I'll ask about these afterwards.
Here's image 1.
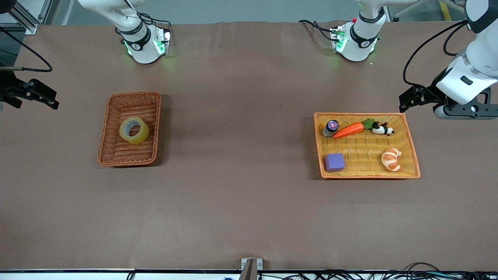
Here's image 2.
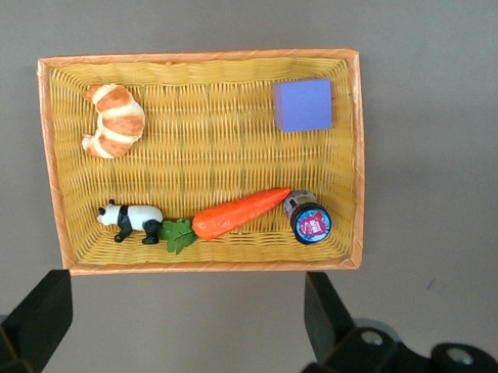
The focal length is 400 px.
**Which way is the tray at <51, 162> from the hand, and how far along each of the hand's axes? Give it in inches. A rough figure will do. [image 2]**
8 left / 0 up / 13 forward

